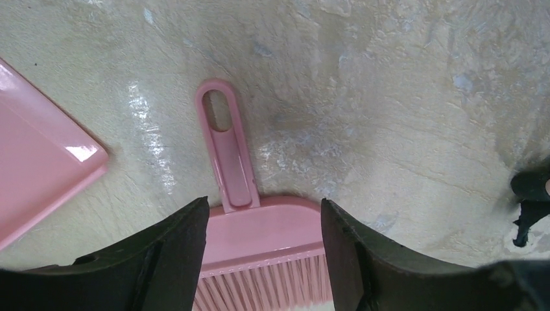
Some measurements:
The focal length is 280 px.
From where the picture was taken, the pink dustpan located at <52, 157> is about 5.9 in away.
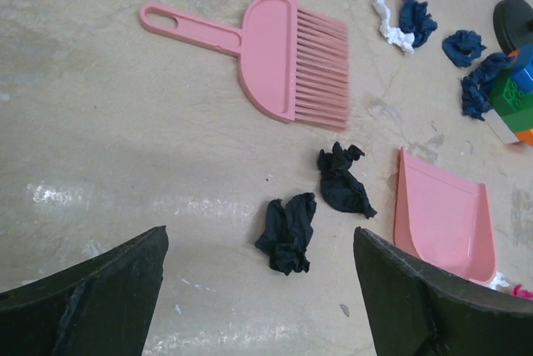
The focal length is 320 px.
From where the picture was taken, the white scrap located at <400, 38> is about 14.1 in away.
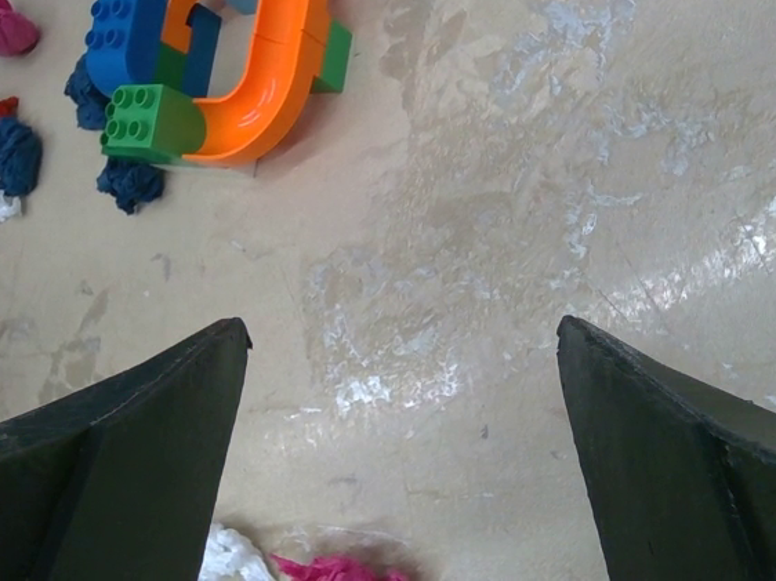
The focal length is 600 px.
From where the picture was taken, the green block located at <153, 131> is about 11.2 in away.
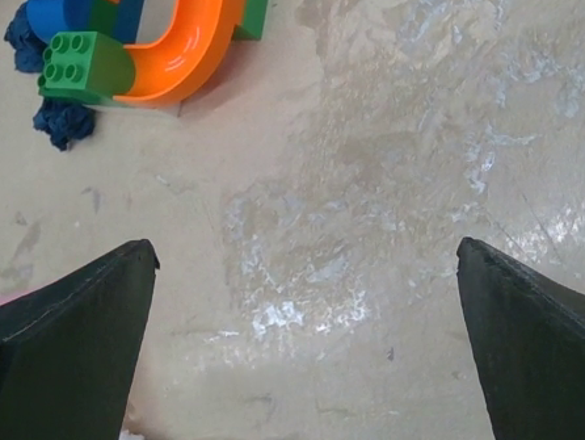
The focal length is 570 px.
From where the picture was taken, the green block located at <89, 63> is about 11.7 in away.
